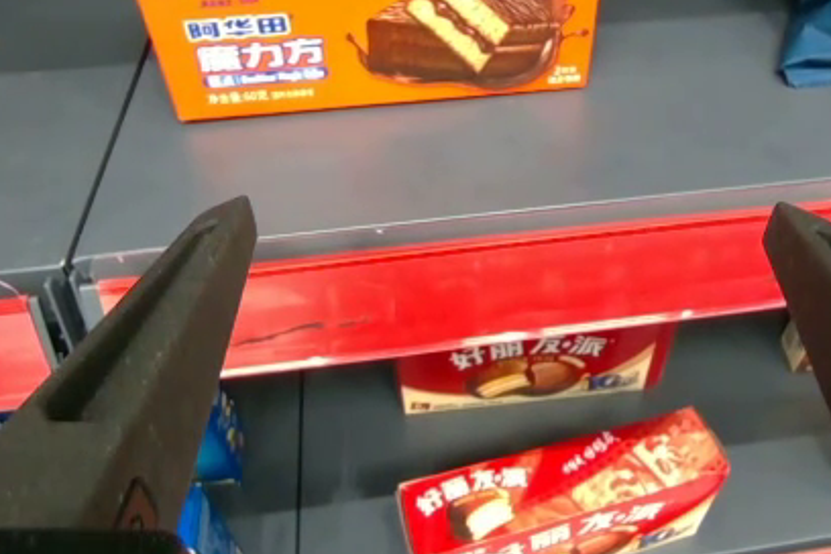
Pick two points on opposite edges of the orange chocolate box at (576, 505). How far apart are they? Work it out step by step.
Physical span: about 24.5 cm
Opposite edges: (411, 549), (728, 466)
Span in pixels = sqrt((728 - 411)^2 + (549 - 466)^2) = 328 px
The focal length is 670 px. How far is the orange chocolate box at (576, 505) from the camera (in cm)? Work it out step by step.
Distance from the camera = focal length * physical span / span in pixels = 670 * 24.5 / 328 = 50.0 cm
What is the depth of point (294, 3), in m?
0.256
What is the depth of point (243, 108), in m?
0.282
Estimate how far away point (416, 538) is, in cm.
46.5
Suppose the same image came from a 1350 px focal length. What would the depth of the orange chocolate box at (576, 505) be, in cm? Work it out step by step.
Distance from the camera = focal length * physical span / span in pixels = 1350 * 24.5 / 328 = 100.8 cm
